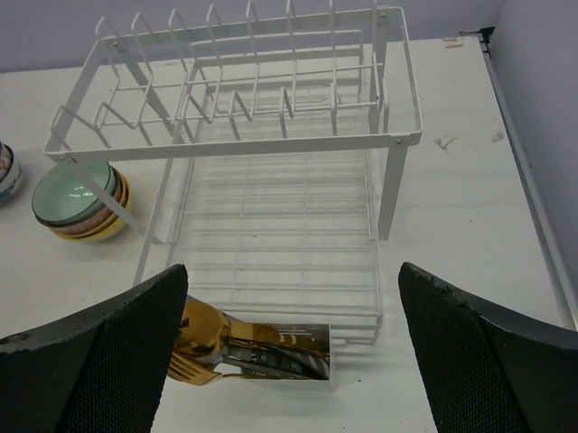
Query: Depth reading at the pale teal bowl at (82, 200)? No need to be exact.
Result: ~48 centimetres
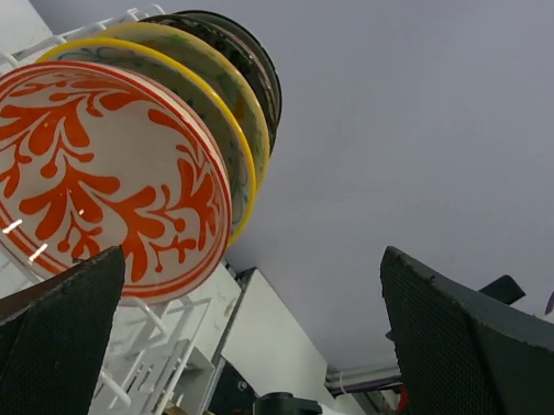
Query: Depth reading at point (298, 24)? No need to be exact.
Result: ~55 centimetres
